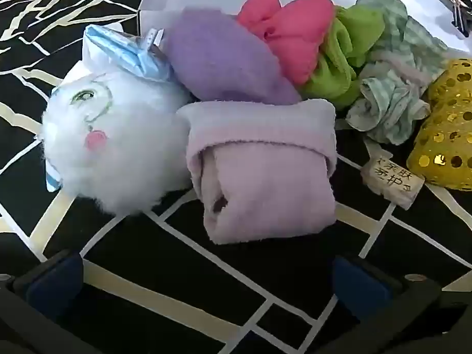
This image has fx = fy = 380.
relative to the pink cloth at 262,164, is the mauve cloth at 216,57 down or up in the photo Up
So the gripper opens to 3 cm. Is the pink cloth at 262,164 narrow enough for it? No
